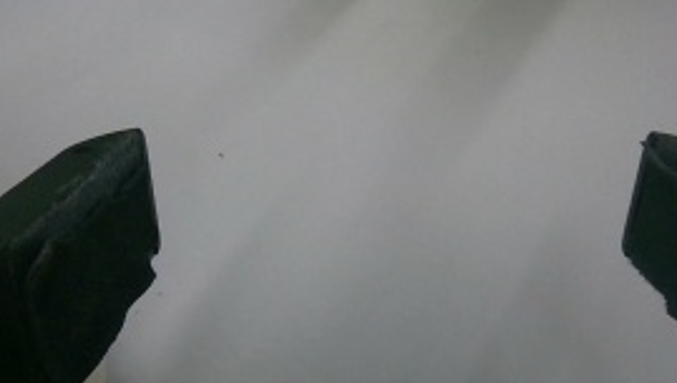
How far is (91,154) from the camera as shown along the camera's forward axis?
0.266 feet

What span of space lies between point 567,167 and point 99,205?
131 mm

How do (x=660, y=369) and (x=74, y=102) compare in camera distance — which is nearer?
(x=660, y=369)

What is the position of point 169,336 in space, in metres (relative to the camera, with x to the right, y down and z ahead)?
(-0.046, 0.040, 0.152)

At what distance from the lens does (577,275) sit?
13.8 cm

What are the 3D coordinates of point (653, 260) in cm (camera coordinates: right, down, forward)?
(5.1, 1.1, 8.7)

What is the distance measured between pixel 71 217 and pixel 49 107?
189 millimetres

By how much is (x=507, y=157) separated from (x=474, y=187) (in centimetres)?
1.6

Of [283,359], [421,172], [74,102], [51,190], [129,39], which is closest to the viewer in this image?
[51,190]

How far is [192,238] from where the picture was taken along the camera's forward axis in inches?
6.80

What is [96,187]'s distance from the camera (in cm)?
7.7

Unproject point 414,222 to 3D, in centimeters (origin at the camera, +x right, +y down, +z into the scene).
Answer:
(2.2, 0.9, 15.9)

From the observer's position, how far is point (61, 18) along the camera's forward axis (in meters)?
0.287

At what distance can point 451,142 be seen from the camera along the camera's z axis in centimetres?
17.6

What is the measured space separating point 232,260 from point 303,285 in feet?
0.081

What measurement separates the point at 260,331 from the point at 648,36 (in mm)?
165

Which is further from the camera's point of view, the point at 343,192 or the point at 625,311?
the point at 343,192

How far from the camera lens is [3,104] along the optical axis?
0.244 m

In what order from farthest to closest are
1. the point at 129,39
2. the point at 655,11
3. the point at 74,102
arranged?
the point at 129,39, the point at 74,102, the point at 655,11

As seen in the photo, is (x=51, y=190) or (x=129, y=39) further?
(x=129, y=39)

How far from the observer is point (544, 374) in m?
0.125

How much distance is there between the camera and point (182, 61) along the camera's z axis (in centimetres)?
23.7

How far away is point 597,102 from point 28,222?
16.5 cm
